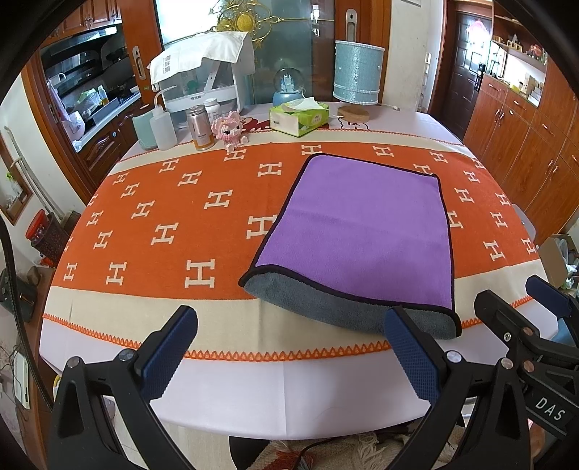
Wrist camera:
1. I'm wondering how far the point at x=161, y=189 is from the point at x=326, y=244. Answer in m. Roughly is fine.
Roughly 0.36 meters.
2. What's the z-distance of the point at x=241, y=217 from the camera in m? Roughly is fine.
Roughly 0.35 meters.
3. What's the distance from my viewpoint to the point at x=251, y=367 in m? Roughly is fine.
Roughly 0.22 meters.
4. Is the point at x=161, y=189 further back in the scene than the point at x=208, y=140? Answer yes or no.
No.
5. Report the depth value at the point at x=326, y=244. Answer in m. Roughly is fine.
Roughly 0.31 meters.
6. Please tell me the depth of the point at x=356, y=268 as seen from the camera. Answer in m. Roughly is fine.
Roughly 0.29 meters.
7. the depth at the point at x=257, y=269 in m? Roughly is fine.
Roughly 0.26 meters.
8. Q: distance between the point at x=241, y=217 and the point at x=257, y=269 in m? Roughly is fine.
Roughly 0.12 meters.
